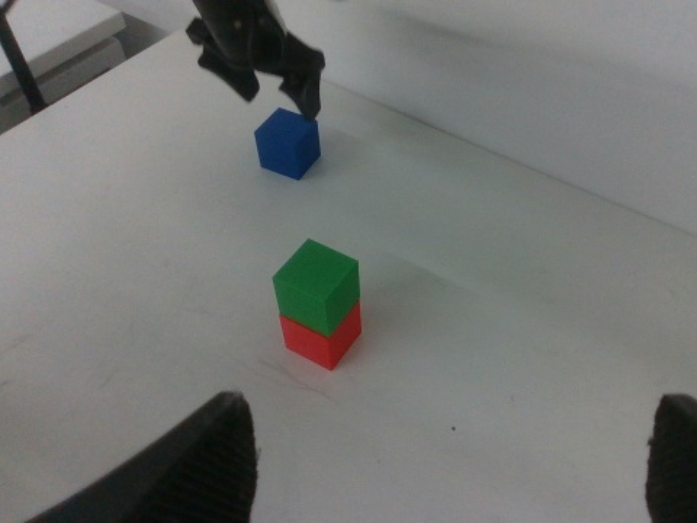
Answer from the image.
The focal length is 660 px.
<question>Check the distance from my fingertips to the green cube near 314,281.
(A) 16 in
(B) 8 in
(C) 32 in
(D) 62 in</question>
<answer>(A)</answer>
